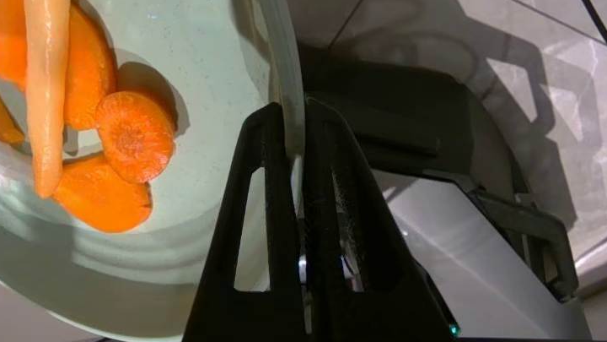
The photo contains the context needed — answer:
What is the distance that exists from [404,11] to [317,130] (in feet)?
1.916

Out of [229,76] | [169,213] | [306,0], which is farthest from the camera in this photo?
[306,0]

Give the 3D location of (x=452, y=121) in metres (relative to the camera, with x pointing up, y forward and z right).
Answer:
(0.055, 0.610, 0.161)

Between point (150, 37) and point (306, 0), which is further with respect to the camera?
point (306, 0)

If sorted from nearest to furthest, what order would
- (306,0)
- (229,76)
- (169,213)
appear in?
(229,76) < (169,213) < (306,0)

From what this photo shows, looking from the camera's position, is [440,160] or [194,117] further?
[440,160]

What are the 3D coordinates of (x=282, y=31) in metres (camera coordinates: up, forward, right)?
(0.027, 0.106, -0.004)

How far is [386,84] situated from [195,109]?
0.557 m

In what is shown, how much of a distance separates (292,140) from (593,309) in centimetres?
117.4

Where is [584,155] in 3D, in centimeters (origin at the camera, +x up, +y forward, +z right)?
(2.3, 81.8, 40.1)

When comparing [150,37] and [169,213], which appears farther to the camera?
[169,213]

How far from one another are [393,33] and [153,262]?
0.562 meters

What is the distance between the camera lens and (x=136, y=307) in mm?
179

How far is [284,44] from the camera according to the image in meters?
0.107

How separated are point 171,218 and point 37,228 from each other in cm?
6.0

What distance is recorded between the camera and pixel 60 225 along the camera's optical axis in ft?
0.634

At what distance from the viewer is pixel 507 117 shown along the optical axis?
777 millimetres

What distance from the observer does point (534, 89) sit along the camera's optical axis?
735mm

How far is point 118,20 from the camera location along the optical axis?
0.139 metres

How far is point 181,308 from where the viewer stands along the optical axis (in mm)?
174

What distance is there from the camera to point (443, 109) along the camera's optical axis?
0.632m

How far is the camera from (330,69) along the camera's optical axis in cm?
72.8

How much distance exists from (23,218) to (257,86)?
0.116 metres
